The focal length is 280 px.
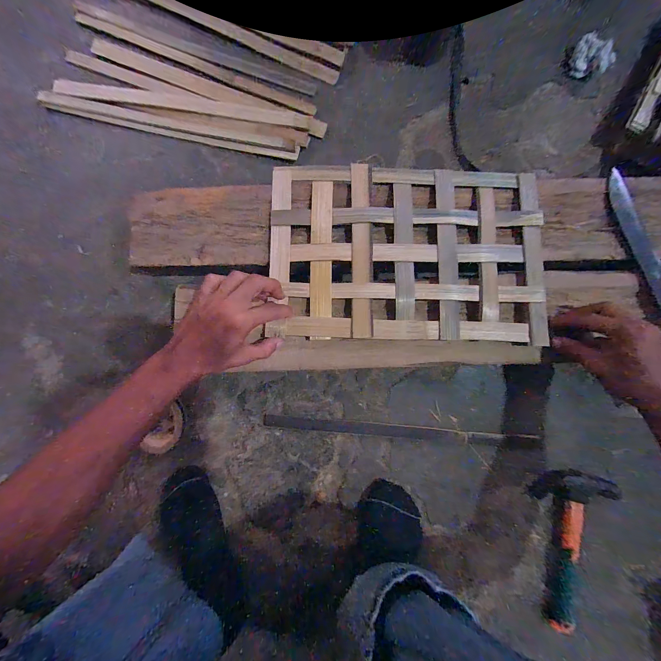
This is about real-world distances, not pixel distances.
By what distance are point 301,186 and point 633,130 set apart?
1.531 feet

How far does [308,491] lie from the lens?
428 millimetres

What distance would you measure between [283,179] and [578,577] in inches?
27.27

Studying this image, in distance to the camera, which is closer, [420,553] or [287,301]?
[287,301]

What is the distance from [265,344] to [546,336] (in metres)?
0.35

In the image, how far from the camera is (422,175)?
0.37 metres

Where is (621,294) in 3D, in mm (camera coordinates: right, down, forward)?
(362, -45, 349)

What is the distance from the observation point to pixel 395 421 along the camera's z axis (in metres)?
0.42

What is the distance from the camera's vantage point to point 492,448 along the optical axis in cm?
42.3

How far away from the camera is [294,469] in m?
0.42

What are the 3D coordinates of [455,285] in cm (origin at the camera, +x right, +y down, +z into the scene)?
(16.0, -5.7, 35.6)

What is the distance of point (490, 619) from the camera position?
1.338 feet

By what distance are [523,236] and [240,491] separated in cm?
53.3

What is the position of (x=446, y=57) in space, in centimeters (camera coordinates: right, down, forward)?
(17.1, -40.4, 41.3)

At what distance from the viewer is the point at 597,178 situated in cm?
37.0

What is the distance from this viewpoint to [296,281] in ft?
1.21

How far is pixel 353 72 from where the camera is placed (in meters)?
0.42

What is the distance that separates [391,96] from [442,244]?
0.26 metres

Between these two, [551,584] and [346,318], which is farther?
[551,584]

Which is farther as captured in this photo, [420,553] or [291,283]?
[420,553]

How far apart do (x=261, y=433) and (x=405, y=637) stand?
290 millimetres
